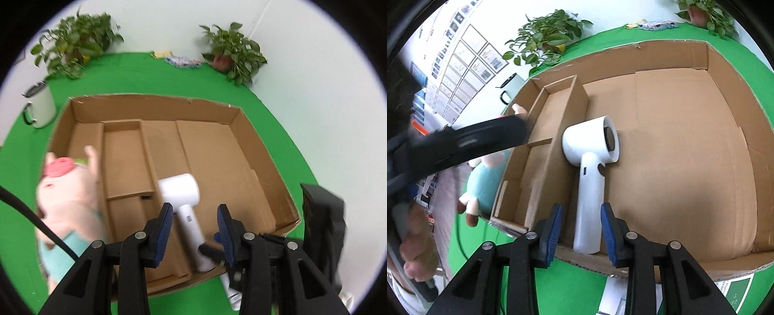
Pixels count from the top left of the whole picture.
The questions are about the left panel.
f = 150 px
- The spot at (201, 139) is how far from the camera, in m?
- Roughly 0.359 meters.
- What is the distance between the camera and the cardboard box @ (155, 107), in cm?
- 31.4 centimeters.
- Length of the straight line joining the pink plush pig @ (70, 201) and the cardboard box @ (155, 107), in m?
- 0.272 meters or so.
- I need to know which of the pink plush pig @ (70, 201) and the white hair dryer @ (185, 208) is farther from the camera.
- The more distant is the white hair dryer.
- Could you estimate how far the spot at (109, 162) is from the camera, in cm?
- Depth: 20.0 centimeters.
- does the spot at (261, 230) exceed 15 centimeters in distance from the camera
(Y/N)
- Y
